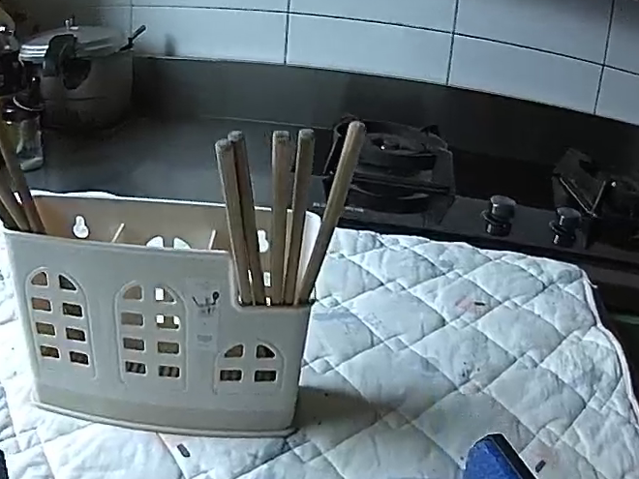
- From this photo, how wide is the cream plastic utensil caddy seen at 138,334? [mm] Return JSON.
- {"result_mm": 189}
